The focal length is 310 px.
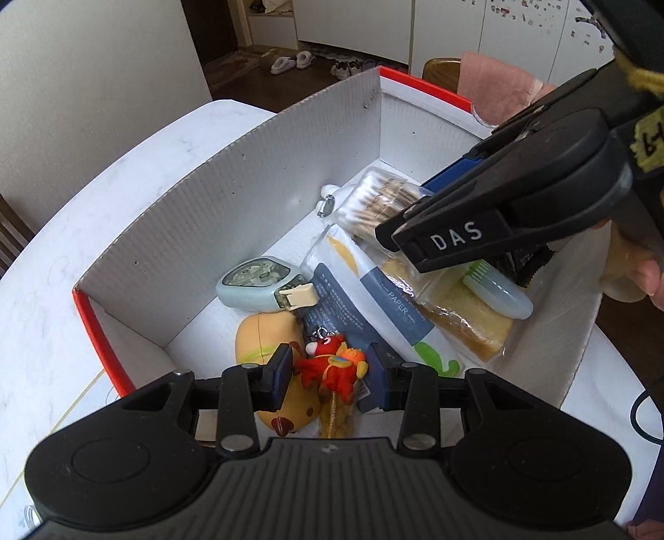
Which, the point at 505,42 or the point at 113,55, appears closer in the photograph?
the point at 113,55

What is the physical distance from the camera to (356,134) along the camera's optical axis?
25.6 centimetres

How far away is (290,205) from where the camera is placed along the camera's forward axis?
0.251 metres

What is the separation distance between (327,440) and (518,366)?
148 mm

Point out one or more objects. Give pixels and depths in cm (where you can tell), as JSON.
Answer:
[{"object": "capped tube", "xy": [498, 290], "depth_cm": 18.3}, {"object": "tissue pack", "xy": [373, 299], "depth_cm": 16.4}, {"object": "yellow plush toy", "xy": [270, 344]}, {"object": "bagged yellow sponge", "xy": [469, 327], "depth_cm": 19.6}]

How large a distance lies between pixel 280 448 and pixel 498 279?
178 mm

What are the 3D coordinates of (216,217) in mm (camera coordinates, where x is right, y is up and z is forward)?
(-75, 40, 197)

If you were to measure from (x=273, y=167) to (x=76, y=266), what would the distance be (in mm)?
278

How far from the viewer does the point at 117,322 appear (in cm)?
16.4

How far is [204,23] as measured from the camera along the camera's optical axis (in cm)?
187.8

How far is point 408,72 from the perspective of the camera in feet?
5.349

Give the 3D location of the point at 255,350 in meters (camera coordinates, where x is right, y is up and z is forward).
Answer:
(-0.042, -0.043, 0.173)

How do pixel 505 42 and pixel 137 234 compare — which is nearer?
pixel 137 234

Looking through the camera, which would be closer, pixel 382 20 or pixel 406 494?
pixel 406 494

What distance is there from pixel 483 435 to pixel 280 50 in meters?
2.821

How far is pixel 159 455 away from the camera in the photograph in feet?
0.164

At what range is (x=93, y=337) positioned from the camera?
0.118m

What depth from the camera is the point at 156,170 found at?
34.2 centimetres
